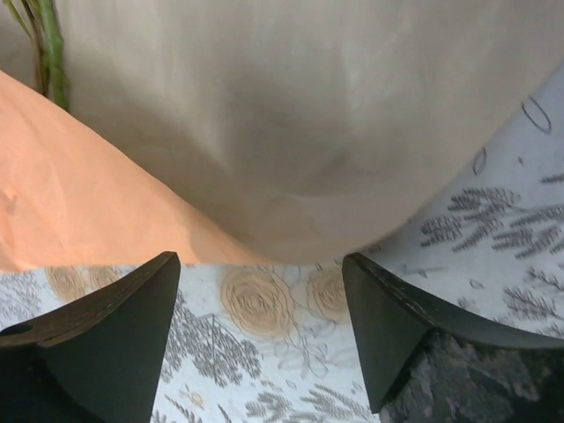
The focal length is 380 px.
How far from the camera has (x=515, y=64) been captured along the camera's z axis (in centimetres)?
11.2

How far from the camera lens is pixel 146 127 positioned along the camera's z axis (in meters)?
0.17

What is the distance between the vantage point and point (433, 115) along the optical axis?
125 mm

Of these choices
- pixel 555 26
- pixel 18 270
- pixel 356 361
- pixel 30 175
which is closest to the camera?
pixel 555 26

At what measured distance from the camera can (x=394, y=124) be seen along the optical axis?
5.15 inches

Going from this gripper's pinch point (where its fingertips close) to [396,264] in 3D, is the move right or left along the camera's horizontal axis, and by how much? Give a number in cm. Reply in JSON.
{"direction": "right", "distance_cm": 5.1}

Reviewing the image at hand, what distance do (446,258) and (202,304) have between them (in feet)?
0.40

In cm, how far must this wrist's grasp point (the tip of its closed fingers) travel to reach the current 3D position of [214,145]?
5.5

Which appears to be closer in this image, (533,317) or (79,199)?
(533,317)

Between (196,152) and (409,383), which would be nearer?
(409,383)

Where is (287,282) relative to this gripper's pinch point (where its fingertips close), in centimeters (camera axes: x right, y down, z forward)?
(1.0, 1.2, 2.1)

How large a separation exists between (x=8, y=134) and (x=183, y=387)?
171 millimetres

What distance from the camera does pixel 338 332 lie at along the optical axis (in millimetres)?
167

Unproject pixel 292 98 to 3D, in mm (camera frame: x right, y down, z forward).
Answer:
(3, -42, 143)

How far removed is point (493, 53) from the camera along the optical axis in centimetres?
11.4

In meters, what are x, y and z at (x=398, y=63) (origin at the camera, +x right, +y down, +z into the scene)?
(0.037, -0.047, 0.125)

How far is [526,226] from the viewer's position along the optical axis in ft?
0.41

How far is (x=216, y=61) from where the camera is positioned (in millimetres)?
150

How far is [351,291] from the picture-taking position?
143 mm

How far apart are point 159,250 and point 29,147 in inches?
3.25

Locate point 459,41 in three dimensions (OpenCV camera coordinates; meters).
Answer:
(0.053, -0.051, 0.116)

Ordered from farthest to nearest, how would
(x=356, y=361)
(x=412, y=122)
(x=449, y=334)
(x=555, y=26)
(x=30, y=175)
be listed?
1. (x=30, y=175)
2. (x=356, y=361)
3. (x=412, y=122)
4. (x=555, y=26)
5. (x=449, y=334)

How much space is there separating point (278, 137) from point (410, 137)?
49 mm

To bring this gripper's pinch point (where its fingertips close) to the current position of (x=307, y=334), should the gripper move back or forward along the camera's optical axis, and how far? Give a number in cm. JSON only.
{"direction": "forward", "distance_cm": 2.6}

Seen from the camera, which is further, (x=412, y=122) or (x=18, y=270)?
(x=18, y=270)

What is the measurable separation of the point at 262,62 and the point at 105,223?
0.11 meters

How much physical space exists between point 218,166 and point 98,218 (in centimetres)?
7.1
